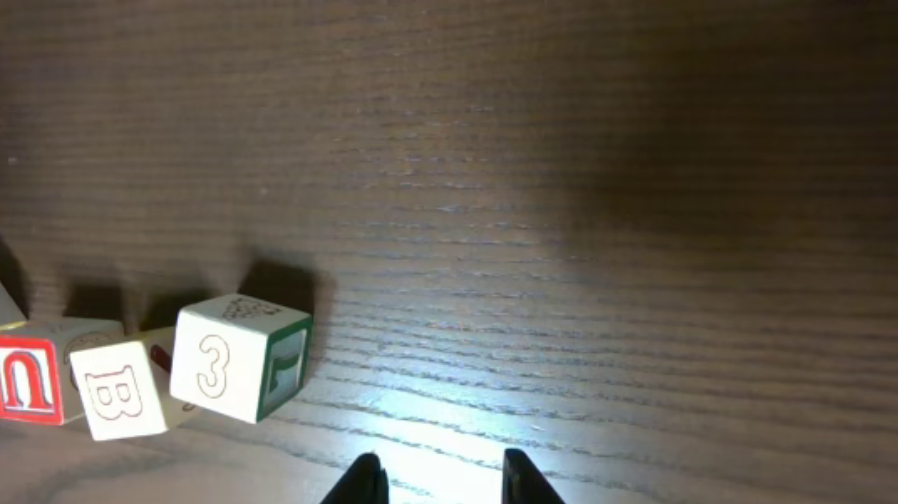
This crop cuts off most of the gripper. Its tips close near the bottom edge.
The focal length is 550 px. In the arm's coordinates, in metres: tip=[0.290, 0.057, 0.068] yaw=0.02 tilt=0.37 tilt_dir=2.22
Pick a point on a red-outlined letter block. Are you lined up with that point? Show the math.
Red-outlined letter block: at (29, 375)
Going straight down, the gripper lands at: (490, 376)
Error right in the image: about -0.149 m
Error up in the image: about -0.002 m
Image right, in the arm's axes = (cos(yaw), sin(yaw)) = (cos(0.02), sin(0.02)) = (1.000, 0.020)
Image up, in the arm's axes = (-sin(yaw), cos(yaw)) = (-0.020, 1.000)
Move = error right * image right + error up * image up = -0.149 * (1.000, 0.020) + (-0.002) * (-0.020, 1.000) = (-0.149, -0.005) m
Target = tip + move = (0.290, 0.057) + (-0.149, -0.005) = (0.141, 0.052) m
Length of the move = sqrt((-0.149)^2 + (-0.005)^2) = 0.149 m
Lined up (within 0.02 m)? 0.149 >= 0.02, so no
